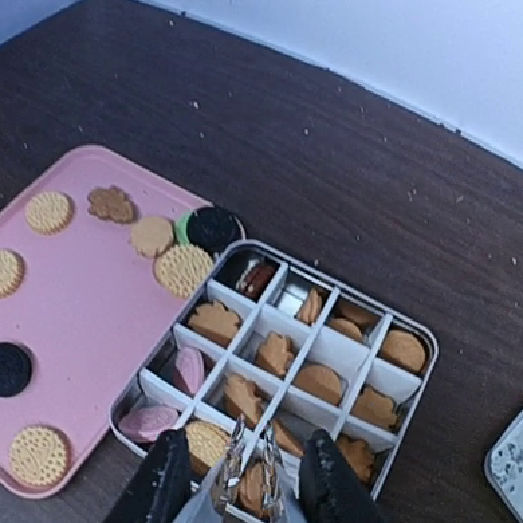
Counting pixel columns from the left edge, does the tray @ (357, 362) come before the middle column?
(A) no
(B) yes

A

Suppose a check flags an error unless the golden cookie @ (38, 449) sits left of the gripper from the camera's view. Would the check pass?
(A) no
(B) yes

B

